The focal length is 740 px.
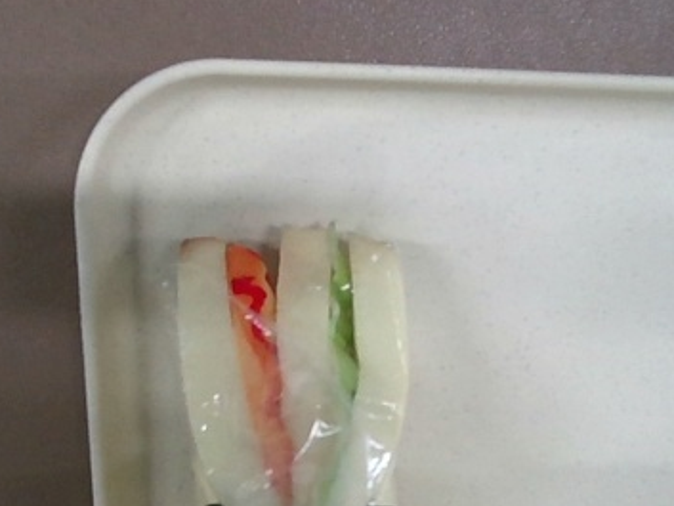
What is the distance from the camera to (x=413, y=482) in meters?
0.195

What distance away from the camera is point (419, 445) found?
193 mm

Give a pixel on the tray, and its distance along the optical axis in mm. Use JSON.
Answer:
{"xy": [657, 415], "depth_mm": 193}

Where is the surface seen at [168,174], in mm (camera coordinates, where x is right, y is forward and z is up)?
(-40, 181, 19)

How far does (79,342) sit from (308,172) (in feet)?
0.243

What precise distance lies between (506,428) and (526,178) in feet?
0.216

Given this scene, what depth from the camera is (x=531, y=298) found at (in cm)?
18.8

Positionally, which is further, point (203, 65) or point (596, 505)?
point (596, 505)

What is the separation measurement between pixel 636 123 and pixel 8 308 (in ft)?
0.539

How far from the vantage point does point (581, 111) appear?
0.181 metres

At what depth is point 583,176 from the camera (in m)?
0.183

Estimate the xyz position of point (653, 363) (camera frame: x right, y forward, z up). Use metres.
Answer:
(0.084, 0.191, -0.029)

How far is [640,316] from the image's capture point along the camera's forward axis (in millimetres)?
189

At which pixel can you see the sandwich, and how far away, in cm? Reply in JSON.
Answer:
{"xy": [294, 394], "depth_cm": 14.6}

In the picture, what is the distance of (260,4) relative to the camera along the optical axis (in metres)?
0.179

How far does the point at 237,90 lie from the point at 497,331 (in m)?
0.088

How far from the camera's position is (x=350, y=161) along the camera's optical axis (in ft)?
0.597
